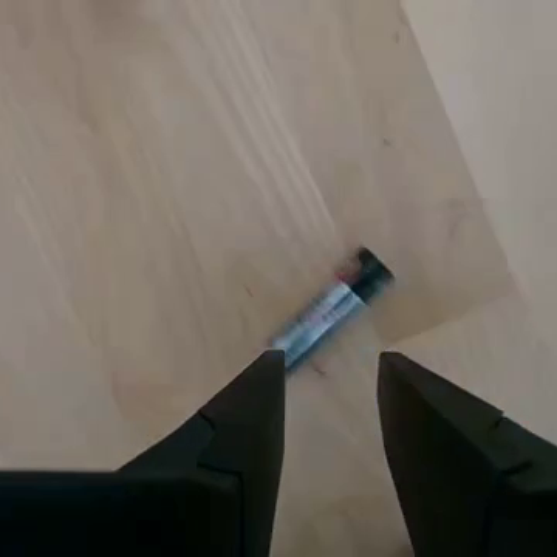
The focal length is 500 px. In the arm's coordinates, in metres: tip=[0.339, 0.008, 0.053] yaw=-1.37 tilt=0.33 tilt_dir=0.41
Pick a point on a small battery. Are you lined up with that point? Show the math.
Small battery: pixel (365, 276)
Going straight down, the gripper lands at: (333, 331)
Offset right in the picture ≈ 0.011 m
Offset up in the picture ≈ 0.018 m
Picture right, in the arm's axes = (cos(yaw), sin(yaw)) = (cos(-1.37), sin(-1.37)) = (0.199, -0.980)
Picture up, in the arm's axes = (-sin(yaw), cos(yaw)) = (0.980, 0.199)
Move = offset right * picture right + offset up * picture up = 0.011 * (0.199, -0.980) + 0.018 * (0.980, 0.199) = (0.020, -0.007) m
Target = tip + move = (0.339, 0.008) + (0.020, -0.007) = (0.359, 0.001) m
Distance to move = sqrt(0.020^2 + (-0.007)^2) = 0.021 m
Lined up (within 0.02 m)? 0.021 >= 0.02, so no
